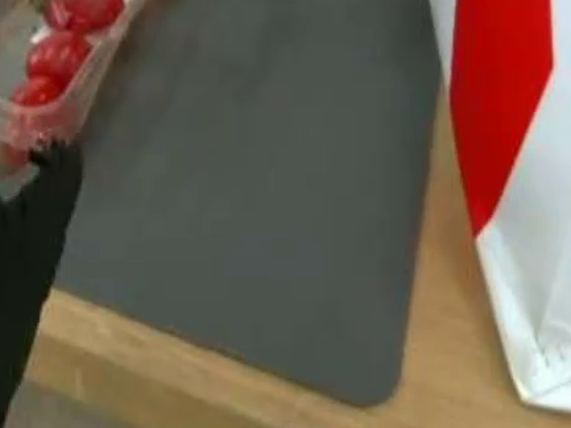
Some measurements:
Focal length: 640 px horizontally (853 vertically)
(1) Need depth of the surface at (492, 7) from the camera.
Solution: 21.4 cm or so.
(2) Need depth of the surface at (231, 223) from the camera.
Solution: 26.7 cm or so.
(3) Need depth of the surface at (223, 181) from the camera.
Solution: 28.2 cm or so.
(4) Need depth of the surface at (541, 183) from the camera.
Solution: 20.6 cm or so.
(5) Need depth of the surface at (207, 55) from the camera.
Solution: 33.9 cm or so.
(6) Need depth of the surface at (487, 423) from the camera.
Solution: 22.6 cm or so.
